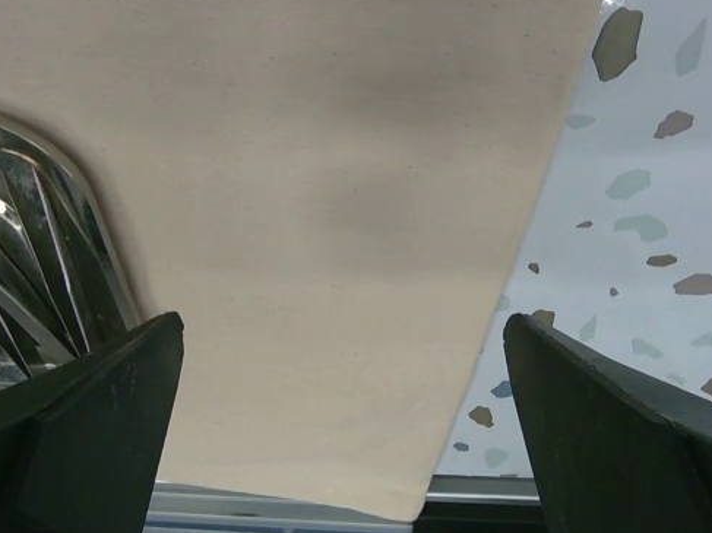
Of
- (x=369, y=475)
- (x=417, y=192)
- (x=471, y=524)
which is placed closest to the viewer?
(x=417, y=192)

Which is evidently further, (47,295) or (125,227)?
(47,295)

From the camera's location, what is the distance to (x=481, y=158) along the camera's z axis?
18.5 centimetres

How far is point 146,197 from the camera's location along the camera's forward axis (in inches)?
7.98

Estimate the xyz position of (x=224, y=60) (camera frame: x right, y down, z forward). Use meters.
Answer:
(-0.038, -0.060, 0.166)

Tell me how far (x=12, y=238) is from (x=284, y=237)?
0.343ft

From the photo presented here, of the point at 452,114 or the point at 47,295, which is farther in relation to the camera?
the point at 47,295

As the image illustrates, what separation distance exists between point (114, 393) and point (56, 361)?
0.186 m

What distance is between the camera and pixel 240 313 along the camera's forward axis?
0.789ft

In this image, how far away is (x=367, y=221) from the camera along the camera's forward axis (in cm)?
20.4

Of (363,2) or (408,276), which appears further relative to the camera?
(408,276)

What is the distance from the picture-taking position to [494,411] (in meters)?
0.286

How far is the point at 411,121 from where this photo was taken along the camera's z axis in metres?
0.177

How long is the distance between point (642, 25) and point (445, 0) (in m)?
0.054

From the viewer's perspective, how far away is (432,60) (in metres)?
0.164

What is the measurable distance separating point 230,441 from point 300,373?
0.078 metres

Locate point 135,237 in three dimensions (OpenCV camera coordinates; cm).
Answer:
(-8.3, -1.1, 21.5)

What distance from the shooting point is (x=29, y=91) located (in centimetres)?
17.5

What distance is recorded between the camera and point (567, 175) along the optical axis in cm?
18.9

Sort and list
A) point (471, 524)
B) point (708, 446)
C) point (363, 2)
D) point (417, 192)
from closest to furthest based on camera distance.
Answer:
point (708, 446) < point (363, 2) < point (417, 192) < point (471, 524)

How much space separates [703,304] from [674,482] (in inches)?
7.19

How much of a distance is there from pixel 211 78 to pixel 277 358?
5.28 inches

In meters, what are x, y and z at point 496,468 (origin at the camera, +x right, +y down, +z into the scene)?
(0.079, 0.113, 0.325)
